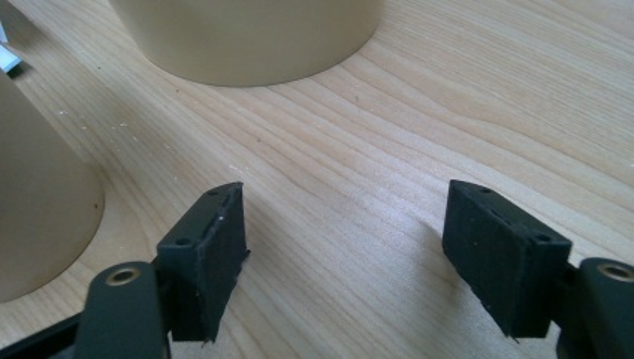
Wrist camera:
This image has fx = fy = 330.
Would the paper cup near x=36, y=208 be more than 4.5 cm from the camera in this shot? Write 1 for yes and 0 for no.
1
Estimate the true distance between the surface at x=586, y=145 and the paper cup near x=36, y=208.
18.6 cm.
How far is the surface at x=226, y=100 from me, looking through this camera?
13.9 cm.
How far from the camera would you say the surface at x=296, y=308 is?
9.7 cm.
What depth does the camera see the surface at x=82, y=156 at?
12.5 cm.
